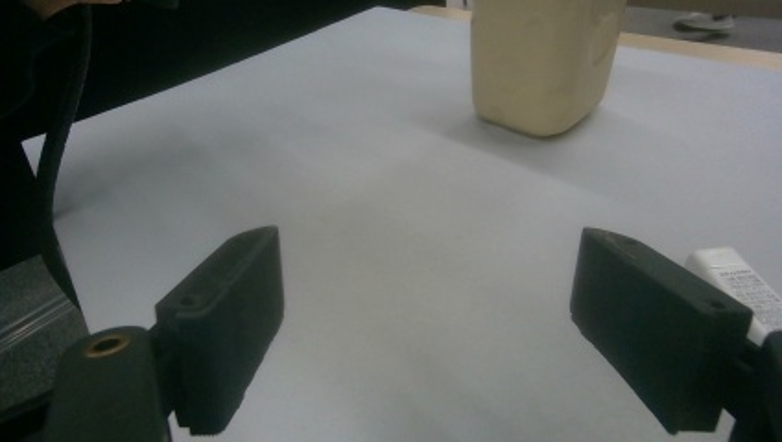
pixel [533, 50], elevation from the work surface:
2.6 inches
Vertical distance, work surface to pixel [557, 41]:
2.9 inches
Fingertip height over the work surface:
3.5 inches
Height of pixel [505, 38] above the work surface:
2.8 inches
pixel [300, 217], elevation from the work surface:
0.0 inches
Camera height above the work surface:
6.7 inches
